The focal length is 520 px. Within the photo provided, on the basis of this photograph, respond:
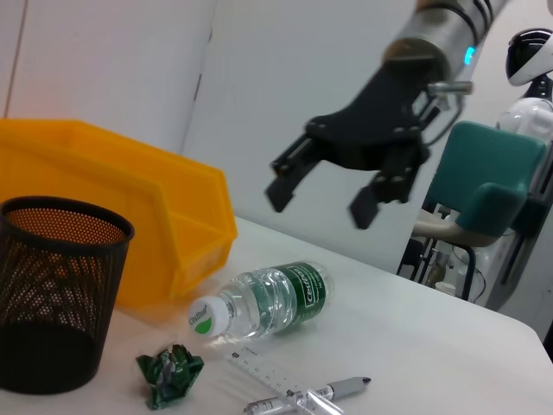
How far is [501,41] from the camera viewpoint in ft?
8.395

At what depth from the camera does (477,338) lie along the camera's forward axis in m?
0.651

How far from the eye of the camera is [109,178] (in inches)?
17.29

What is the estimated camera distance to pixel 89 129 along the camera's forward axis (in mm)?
581

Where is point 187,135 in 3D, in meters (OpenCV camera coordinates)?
(-0.140, -0.126, 0.891)

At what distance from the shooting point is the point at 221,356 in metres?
0.436

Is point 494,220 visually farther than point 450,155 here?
No

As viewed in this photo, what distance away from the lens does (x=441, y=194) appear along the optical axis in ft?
5.896

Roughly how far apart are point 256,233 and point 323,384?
1.315ft

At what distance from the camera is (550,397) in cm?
54.9

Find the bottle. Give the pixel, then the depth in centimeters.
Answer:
(264, 303), 46.0 centimeters

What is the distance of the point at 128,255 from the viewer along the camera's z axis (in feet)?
1.480

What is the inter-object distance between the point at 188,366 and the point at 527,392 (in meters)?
0.376

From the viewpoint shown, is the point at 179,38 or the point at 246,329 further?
the point at 179,38

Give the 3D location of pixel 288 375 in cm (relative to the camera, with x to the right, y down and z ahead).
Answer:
(1.4, 13.0, 41.2)

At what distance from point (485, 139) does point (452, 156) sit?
0.122m

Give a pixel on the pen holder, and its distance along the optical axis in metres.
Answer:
(52,294), 0.319 metres

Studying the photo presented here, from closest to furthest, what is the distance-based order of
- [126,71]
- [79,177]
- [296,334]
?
[79,177]
[296,334]
[126,71]

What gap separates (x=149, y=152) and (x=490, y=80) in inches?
92.70
